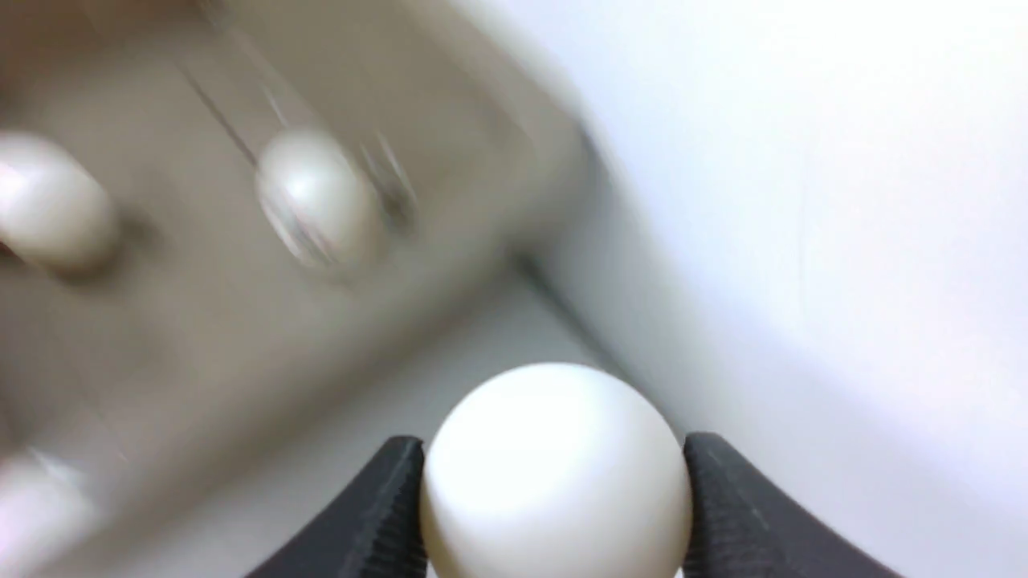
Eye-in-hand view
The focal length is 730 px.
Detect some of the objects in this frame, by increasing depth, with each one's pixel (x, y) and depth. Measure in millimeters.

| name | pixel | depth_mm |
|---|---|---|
| white round object | [546, 470] | 97 |
| white round object | [322, 205] | 267 |
| white round object | [55, 215] | 268 |
| beige tray | [144, 377] | 274 |

